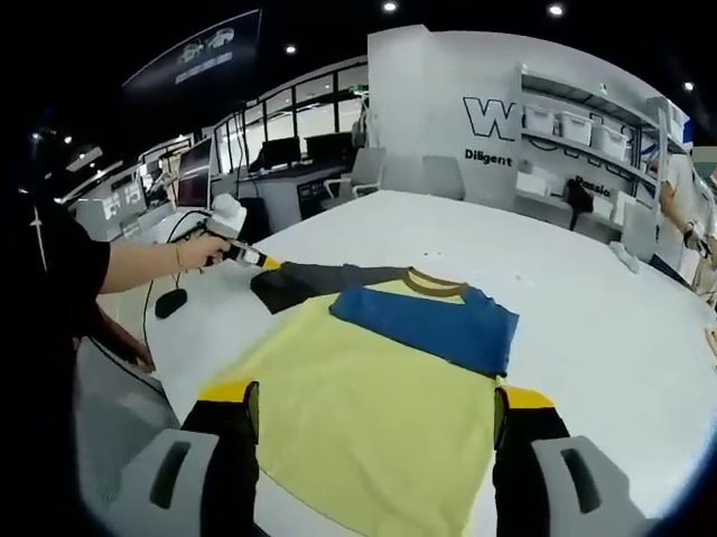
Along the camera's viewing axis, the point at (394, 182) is 253.4 cm out.
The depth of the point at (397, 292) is 43.1 cm.
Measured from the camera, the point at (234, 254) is 39.9 cm away.
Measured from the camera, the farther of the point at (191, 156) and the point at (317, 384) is the point at (191, 156).
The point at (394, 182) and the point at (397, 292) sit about 239.8 cm from each other.
